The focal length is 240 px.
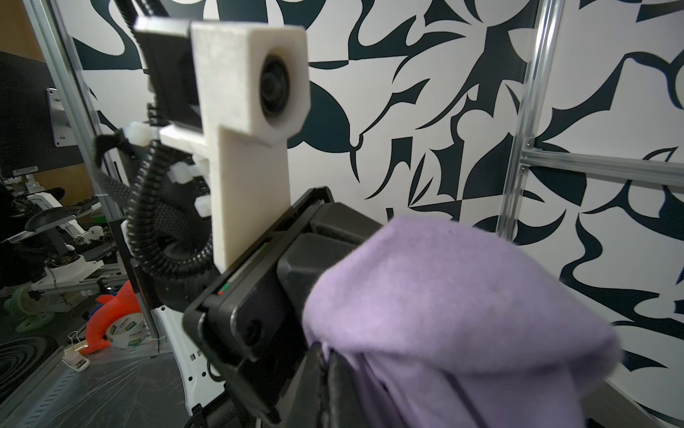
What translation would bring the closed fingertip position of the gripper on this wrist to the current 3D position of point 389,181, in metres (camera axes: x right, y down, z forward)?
(0.166, -0.138, 0.550)

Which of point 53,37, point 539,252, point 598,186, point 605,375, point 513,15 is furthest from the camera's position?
point 539,252

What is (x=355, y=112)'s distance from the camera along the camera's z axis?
57.5 cm

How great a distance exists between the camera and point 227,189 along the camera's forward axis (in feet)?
0.299

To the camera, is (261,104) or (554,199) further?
(554,199)

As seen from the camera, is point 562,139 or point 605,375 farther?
point 562,139

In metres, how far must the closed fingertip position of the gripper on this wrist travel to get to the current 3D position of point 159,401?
0.638

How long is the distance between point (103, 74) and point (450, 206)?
0.872 m

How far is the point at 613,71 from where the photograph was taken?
0.467 meters

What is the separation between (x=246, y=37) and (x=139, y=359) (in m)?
0.812

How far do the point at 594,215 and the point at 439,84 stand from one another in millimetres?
433

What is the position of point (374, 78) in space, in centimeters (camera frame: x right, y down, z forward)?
(11.0, -30.1, 55.7)

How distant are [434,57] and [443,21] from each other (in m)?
0.067

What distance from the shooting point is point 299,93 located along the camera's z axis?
3.37 inches

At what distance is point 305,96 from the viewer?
0.293ft

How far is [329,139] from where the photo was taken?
0.587 m

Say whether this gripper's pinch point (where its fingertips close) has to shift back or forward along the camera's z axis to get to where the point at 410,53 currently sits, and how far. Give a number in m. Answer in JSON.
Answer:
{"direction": "forward", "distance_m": 0.456}

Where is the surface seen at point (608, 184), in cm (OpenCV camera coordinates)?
(57.8, -6.1, 49.3)

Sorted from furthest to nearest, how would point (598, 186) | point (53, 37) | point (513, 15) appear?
point (513, 15)
point (598, 186)
point (53, 37)

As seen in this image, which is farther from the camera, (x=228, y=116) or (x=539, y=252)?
(x=539, y=252)

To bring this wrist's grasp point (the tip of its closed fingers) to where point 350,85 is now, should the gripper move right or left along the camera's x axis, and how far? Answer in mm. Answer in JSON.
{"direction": "right", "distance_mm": 53}

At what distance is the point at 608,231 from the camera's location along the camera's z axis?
1.646ft

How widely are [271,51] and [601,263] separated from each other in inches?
30.25

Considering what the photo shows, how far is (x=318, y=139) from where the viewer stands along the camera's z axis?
1.916 ft

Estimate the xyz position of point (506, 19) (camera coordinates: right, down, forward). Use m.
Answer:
(0.415, -0.427, 0.557)

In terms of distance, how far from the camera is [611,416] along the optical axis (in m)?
0.446

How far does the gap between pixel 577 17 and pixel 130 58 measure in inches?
36.78
